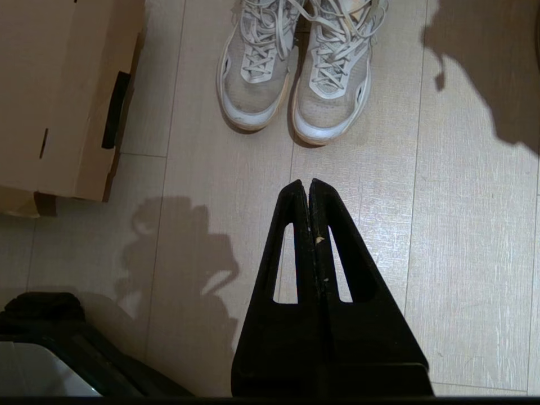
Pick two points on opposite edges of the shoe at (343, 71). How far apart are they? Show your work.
Physical span ≈ 10.7 cm
Edge pixels: (303, 66), (371, 75)
Apparent span = √((371 − 303)² + (75 − 66)²) = 69 px
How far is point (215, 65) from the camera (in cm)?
60.5
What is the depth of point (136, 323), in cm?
58.4
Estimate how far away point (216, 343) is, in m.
0.582
